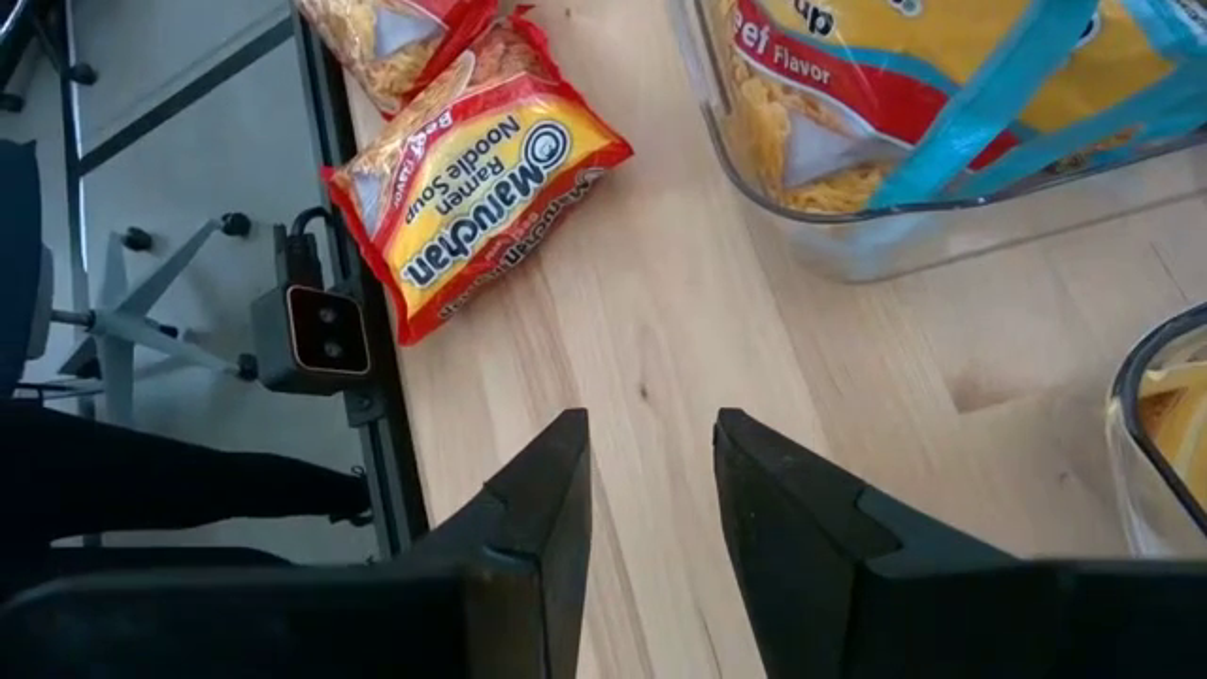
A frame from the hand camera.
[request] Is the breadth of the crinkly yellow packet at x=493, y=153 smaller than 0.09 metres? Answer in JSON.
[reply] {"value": false}
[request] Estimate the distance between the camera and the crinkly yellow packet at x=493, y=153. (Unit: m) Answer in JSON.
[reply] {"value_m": 0.274}
